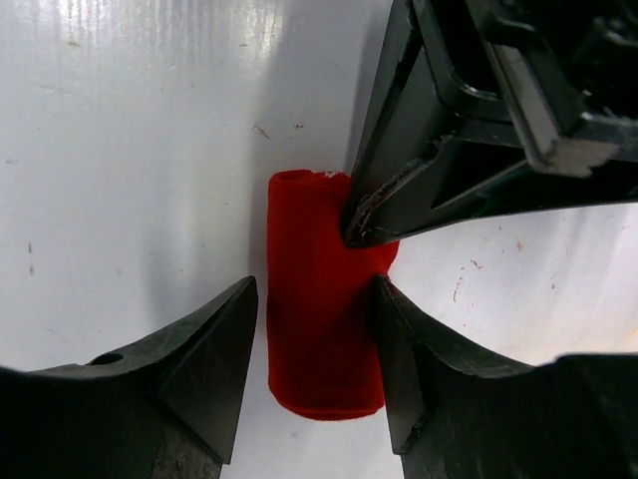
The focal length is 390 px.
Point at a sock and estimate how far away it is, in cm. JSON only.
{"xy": [324, 373], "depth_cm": 14.2}
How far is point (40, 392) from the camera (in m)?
0.04
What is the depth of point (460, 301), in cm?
20.3
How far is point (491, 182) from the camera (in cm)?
10.3
